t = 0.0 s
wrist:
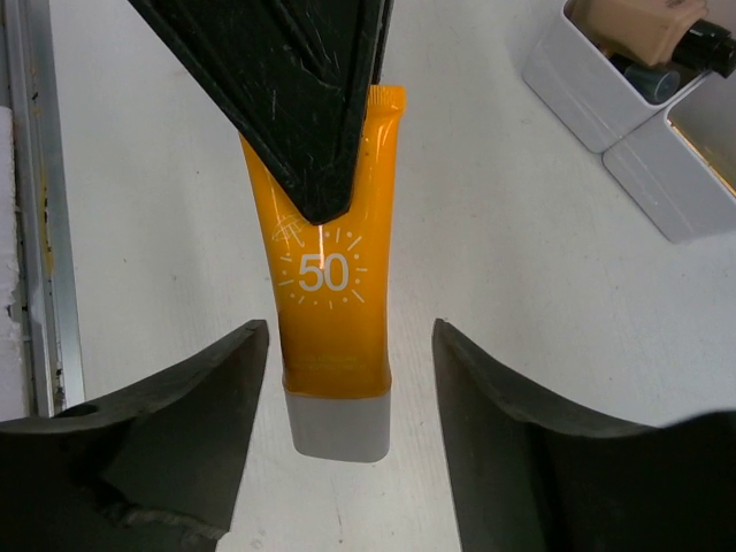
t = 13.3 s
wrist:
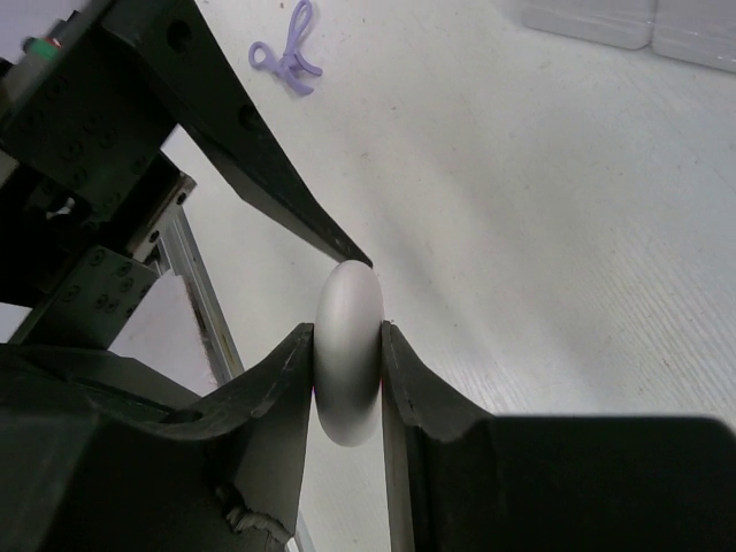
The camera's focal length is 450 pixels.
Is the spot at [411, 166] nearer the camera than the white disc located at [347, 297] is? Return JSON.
{"value": false}
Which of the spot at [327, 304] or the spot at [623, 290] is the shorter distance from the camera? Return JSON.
{"value": "spot at [327, 304]"}
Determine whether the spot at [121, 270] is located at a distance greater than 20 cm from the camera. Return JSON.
{"value": false}
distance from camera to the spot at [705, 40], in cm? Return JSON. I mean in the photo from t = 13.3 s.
{"value_cm": 25.1}
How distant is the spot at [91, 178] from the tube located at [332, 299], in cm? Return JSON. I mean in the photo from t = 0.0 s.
{"value_cm": 29.0}
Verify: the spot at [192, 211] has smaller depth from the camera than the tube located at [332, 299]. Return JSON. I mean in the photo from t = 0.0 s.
{"value": false}
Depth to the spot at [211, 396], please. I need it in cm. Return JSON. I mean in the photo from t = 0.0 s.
{"value_cm": 9.5}
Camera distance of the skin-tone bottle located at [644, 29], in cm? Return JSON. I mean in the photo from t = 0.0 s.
{"value_cm": 26.6}
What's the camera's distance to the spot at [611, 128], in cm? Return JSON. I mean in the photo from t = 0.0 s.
{"value_cm": 31.6}
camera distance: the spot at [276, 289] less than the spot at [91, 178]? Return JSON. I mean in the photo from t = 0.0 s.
{"value": true}
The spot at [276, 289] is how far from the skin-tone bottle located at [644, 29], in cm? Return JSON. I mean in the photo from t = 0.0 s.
{"value_cm": 28.1}
